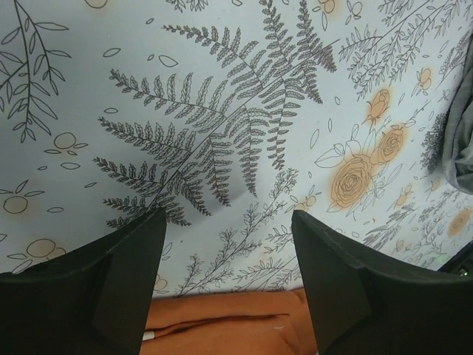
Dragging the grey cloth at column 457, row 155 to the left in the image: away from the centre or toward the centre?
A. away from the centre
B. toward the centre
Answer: B
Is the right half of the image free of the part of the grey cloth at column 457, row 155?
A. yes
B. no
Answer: B
